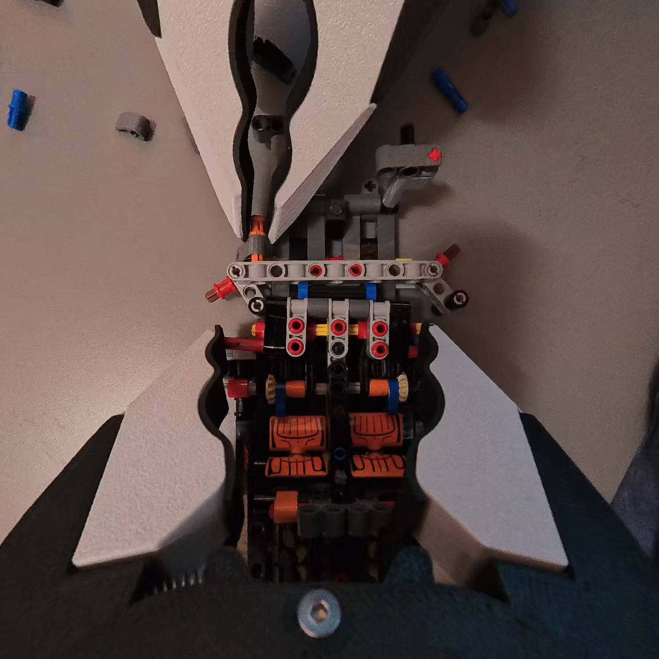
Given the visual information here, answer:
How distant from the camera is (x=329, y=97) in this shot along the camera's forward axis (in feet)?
0.37

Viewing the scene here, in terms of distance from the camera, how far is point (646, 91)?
20.1cm

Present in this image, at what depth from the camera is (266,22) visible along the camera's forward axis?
7.29 inches

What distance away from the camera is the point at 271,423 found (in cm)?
13.6

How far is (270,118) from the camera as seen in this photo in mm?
169

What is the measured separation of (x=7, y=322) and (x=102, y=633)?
16.7cm

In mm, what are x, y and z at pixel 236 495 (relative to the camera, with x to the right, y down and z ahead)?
(-19, 35, 70)

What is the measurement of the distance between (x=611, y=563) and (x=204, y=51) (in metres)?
0.15

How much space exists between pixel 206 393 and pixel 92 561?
0.147ft

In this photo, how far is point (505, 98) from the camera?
0.635ft

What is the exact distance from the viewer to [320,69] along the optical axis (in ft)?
0.36

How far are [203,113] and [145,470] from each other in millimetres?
103

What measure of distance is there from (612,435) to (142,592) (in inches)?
8.46

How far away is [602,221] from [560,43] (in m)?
0.09

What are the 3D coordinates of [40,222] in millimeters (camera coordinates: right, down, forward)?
(-131, -47, 164)

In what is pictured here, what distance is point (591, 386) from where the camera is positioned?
0.18 m

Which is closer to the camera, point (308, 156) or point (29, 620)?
point (29, 620)

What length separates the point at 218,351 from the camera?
120 millimetres

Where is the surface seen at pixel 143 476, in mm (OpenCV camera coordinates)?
(-38, 30, 69)
